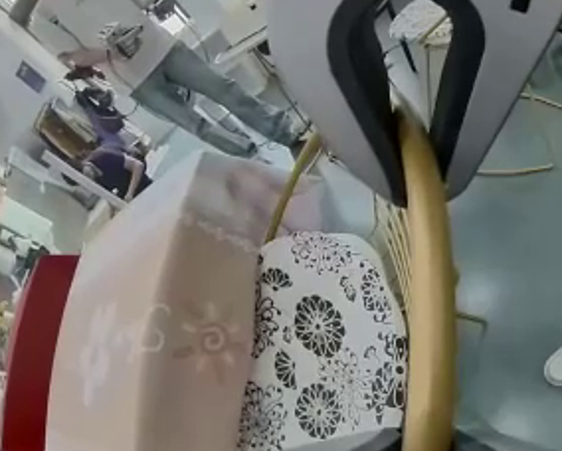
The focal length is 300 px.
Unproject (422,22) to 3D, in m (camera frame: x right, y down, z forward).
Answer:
(0.334, -0.597, 0.733)

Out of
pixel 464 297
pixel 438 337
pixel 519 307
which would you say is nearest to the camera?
pixel 438 337

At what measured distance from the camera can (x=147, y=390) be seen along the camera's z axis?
0.34 m

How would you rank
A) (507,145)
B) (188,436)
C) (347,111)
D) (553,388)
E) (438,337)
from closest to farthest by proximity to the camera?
(438,337)
(347,111)
(188,436)
(553,388)
(507,145)

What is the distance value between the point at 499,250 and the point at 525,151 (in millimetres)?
408

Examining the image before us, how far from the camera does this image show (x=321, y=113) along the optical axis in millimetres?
118

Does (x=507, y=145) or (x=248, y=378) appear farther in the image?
(x=507, y=145)

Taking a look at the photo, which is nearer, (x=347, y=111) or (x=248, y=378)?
(x=347, y=111)

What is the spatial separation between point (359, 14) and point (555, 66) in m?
1.49

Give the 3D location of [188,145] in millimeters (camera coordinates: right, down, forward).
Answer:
(-884, -752, 3063)

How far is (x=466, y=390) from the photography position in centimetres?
58.4

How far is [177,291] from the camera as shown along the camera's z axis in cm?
41.2

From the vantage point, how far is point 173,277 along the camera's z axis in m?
0.41

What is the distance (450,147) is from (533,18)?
0.06 metres

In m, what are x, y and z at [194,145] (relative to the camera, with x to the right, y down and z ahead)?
(-0.795, -0.721, 2.943)

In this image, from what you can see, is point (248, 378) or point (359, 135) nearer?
point (359, 135)

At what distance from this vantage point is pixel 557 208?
2.052 feet

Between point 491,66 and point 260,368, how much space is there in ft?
1.53

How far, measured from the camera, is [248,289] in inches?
20.10

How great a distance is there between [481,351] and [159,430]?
72.8 centimetres

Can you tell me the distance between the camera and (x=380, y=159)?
0.12m

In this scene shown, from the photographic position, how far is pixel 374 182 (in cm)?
13.0

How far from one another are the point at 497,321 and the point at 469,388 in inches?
8.00
